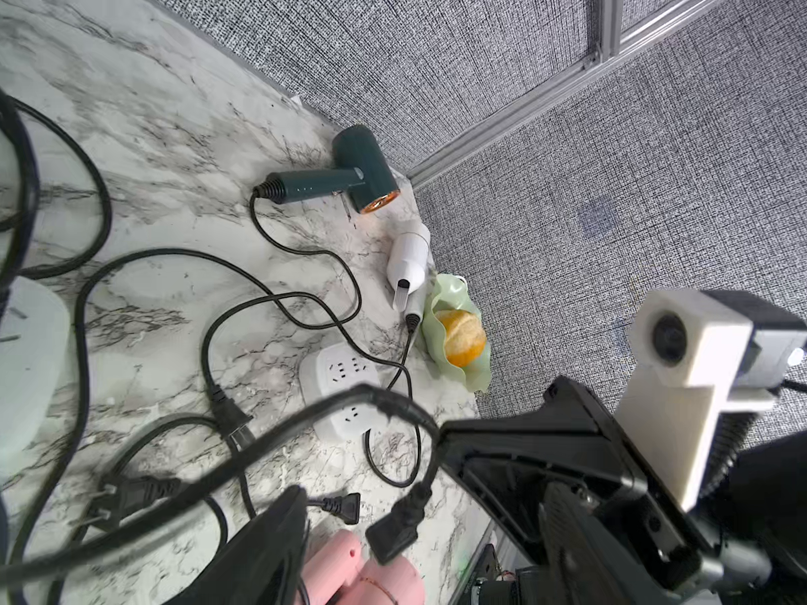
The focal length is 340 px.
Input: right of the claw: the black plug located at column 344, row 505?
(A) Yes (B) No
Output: (B)
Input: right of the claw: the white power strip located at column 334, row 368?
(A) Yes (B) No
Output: (B)
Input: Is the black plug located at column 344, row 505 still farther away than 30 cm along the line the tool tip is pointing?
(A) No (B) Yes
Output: (A)
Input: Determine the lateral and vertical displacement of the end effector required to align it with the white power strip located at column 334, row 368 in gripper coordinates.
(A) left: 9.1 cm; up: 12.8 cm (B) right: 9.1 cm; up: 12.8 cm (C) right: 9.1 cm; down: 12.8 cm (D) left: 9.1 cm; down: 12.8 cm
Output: (D)
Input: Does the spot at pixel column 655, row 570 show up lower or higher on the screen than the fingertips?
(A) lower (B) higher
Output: (A)
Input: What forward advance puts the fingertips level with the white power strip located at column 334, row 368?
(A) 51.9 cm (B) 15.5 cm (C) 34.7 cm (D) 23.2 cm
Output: (D)
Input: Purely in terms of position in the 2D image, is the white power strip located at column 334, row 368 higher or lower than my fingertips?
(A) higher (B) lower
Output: (A)
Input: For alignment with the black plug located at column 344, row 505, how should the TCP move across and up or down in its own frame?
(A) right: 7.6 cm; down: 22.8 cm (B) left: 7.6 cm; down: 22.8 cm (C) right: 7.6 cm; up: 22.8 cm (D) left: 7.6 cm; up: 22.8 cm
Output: (B)
